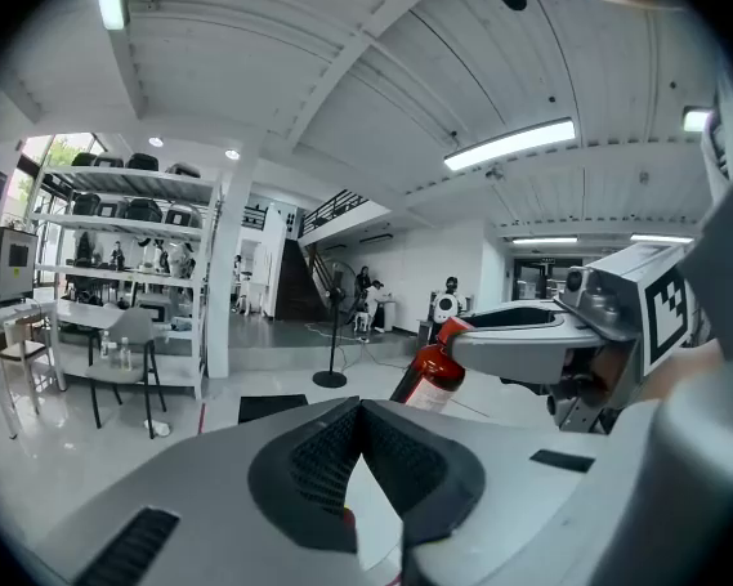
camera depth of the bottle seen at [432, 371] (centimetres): 14.5
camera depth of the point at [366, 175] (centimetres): 276.4
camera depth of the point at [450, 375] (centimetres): 14.0
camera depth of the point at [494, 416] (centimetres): 165.2
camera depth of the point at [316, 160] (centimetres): 229.6
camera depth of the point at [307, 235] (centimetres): 655.2
